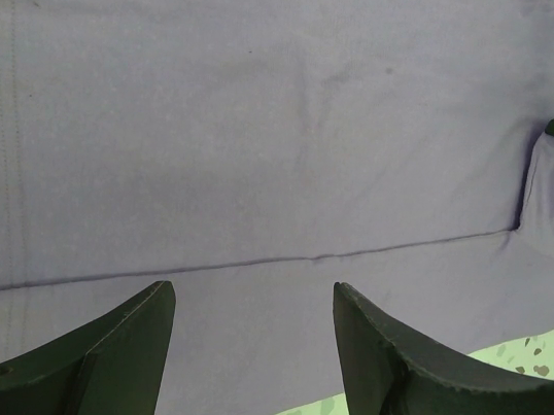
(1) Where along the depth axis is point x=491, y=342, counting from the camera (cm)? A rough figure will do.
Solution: about 39 cm
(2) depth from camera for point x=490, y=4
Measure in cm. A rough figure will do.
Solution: about 35 cm
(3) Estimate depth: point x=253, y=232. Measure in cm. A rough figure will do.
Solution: about 27 cm
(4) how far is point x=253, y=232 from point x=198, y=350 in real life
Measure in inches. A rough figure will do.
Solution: about 3 in
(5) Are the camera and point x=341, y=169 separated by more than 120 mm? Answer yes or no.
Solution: yes
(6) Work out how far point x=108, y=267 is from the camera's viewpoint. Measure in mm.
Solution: about 228 mm
